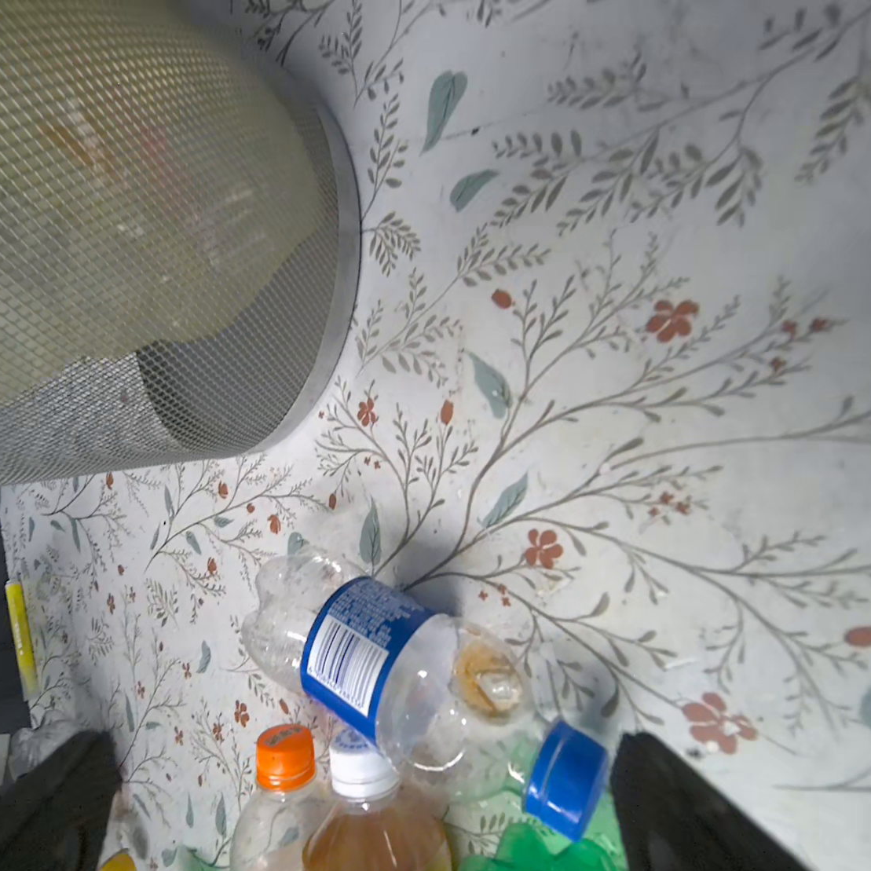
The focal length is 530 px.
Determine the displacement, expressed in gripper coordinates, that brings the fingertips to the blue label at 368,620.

Left: 0.2 cm / down: 6.0 cm / forward: 10.2 cm

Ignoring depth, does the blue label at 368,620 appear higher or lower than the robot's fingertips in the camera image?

Higher

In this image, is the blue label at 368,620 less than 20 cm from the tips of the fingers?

Yes

